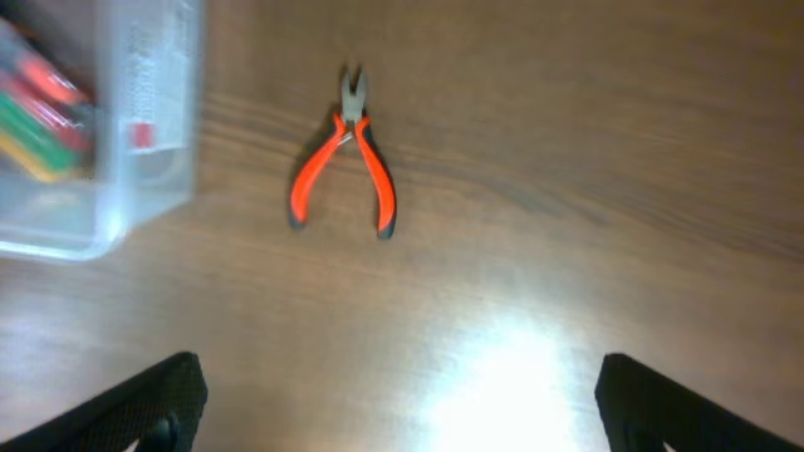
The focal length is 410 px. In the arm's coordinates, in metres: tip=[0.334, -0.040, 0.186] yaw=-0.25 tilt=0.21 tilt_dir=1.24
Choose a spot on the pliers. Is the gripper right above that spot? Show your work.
Pliers: at (353, 114)
Spot straight below the gripper: (395, 217)
Offset right in the image ≈ -0.026 m
Offset up in the image ≈ 0.066 m
Image right, in the arm's axes = (cos(yaw), sin(yaw)) = (cos(-0.25), sin(-0.25)) = (0.969, -0.247)
Image up, in the arm's axes = (-sin(yaw), cos(yaw)) = (0.247, 0.969)
Move = offset right × image right + offset up × image up = -0.026 × (0.969, -0.247) + 0.066 × (0.247, 0.969) = (-0.009, 0.070) m
Goal = tip + move = (0.334, -0.040) + (-0.009, 0.070) = (0.325, 0.030) m
Length of the move = √((-0.009)² + 0.070²) = 0.071 m
Lined up (within 0.02 m)? 0.071 ≥ 0.02, so no
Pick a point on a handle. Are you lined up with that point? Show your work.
Handle: at (378, 170)
Spot straight below the gripper: (395, 217)
Offset right in the image ≈ -0.010 m
Offset up in the image ≈ 0.031 m
Image right, in the arm's axes = (cos(yaw), sin(yaw)) = (cos(-0.25), sin(-0.25)) = (0.969, -0.247)
Image up, in the arm's axes = (-sin(yaw), cos(yaw)) = (0.247, 0.969)
Move = offset right × image right + offset up × image up = -0.010 × (0.969, -0.247) + 0.031 × (0.247, 0.969) = (-0.002, 0.033) m
Goal = tip + move = (0.334, -0.040) + (-0.002, 0.033) = (0.332, -0.007) m
Length of the move = √((-0.002)² + 0.033²) = 0.033 m
Lined up (within 0.02 m)? 0.033 ≥ 0.02, so no
